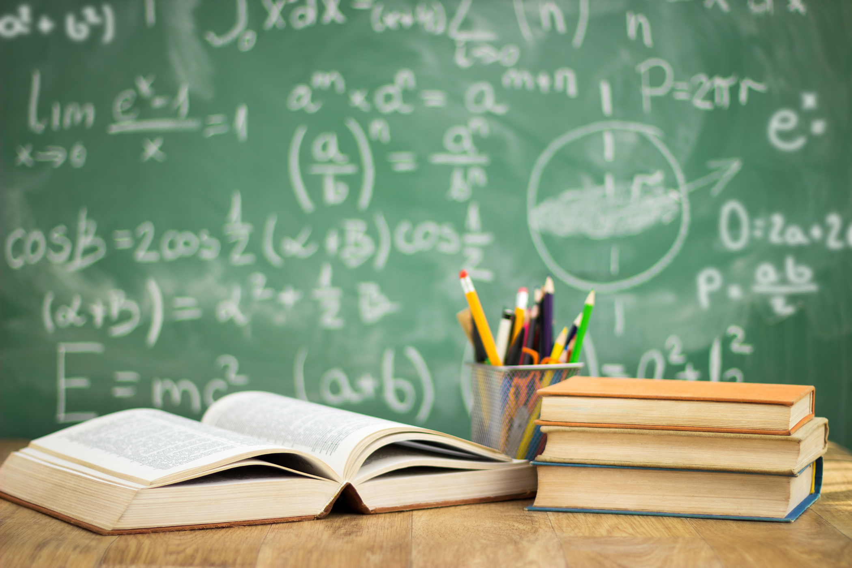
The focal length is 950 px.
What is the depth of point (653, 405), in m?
0.703
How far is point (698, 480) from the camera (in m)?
0.704
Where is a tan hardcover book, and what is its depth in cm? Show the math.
Pixel: (687, 449)
Opposite edges: (546, 446), (825, 451)
Size in the image = sqrt((825 - 546)^2 + (451 - 446)^2) = 279 px
Physical size ≈ 20.6 cm
Distance = focal length * physical size / size in the image = 950 * 20.6 / 279 = 70.1 cm
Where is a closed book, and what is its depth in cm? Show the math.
Pixel: (677, 491)
Opposite edges: (539, 488), (818, 495)
Size in the image = sqrt((818 - 539)^2 + (495 - 488)^2) = 279 px
Physical size ≈ 20.8 cm
Distance = focal length * physical size / size in the image = 950 * 20.8 / 279 = 70.8 cm
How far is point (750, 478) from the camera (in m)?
0.694
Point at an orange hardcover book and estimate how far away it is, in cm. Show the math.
Pixel: (676, 405)
Opposite edges: (543, 402), (812, 409)
Size in the image = sqrt((812 - 543)^2 + (409 - 402)^2) = 269 px
Physical size ≈ 19.9 cm
Distance = focal length * physical size / size in the image = 950 * 19.9 / 269 = 70.3 cm
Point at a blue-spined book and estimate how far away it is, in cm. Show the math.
Pixel: (662, 493)
Opposite edges: (539, 488), (818, 493)
Size in the image = sqrt((818 - 539)^2 + (493 - 488)^2) = 279 px
Physical size ≈ 21.2 cm
Distance = focal length * physical size / size in the image = 950 * 21.2 / 279 = 72.2 cm
